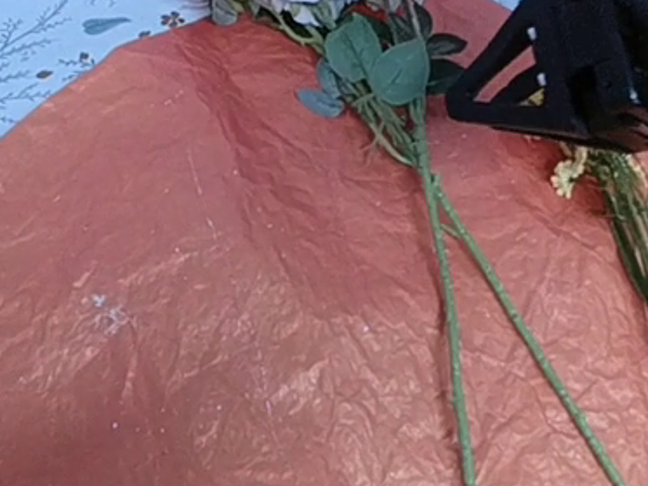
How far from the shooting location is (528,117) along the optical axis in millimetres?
234

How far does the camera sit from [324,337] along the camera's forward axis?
25.8 cm

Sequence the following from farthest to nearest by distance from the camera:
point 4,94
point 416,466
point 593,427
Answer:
1. point 4,94
2. point 593,427
3. point 416,466

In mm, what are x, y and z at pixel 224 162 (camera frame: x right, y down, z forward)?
(-49, -40, 288)

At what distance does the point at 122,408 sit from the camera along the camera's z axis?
224 mm

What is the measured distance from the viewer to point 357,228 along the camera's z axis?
0.989ft

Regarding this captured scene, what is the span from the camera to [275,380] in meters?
0.243

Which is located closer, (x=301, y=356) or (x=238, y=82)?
(x=301, y=356)

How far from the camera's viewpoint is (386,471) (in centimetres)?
23.8

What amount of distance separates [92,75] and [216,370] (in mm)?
168

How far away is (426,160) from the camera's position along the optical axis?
31.8 centimetres

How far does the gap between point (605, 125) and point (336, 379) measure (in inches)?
6.06

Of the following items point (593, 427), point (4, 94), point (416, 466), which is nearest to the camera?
point (416, 466)

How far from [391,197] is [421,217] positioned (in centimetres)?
2.0

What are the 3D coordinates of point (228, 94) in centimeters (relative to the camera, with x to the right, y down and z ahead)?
(-5.5, -8.5, 32.8)

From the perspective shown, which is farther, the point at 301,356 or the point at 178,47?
the point at 178,47

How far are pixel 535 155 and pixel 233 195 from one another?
0.200 metres

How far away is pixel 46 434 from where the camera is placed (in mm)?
213

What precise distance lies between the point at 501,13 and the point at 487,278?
0.264 metres

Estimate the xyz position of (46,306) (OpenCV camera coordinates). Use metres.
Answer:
(-0.117, 0.024, 0.231)

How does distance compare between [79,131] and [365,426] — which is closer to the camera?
[365,426]

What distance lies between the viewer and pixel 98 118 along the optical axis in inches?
10.96
